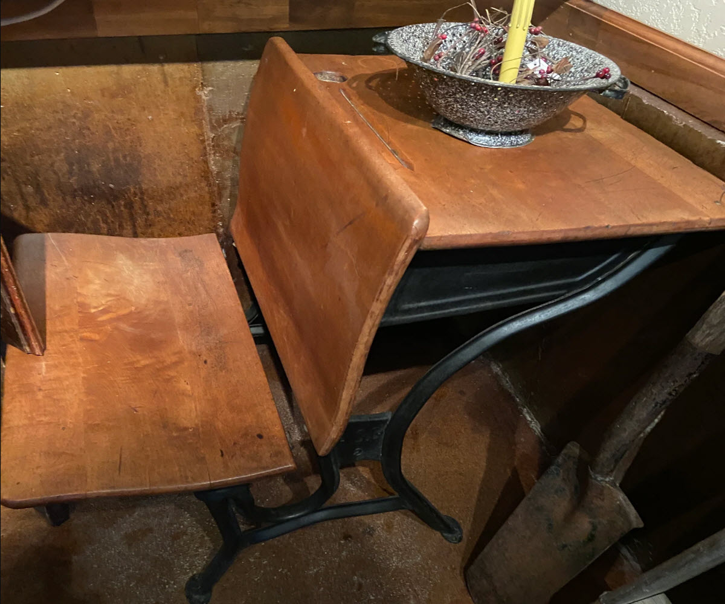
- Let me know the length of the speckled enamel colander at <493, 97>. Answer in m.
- 0.266 metres
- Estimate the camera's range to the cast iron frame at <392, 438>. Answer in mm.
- 986 millimetres
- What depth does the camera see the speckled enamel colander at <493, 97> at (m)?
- 0.803 metres
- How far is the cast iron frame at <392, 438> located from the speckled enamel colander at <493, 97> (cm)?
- 44.7 centimetres
